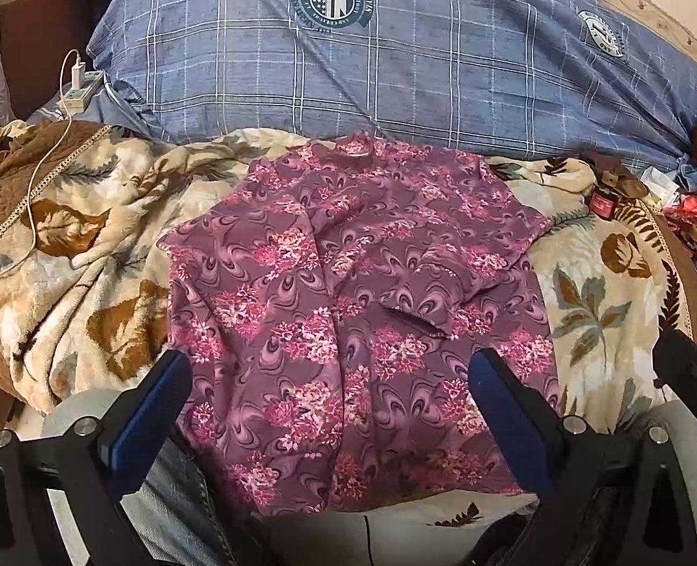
Could you estimate how far point (483, 452) is from the camera?
Around 27.1 centimeters.
Does point (413, 291) appear deeper in the image than the blue checked duvet @ (402, 54)?
No.
how far away is point (484, 62) from the camera in this shot
Around 50.0 centimeters.
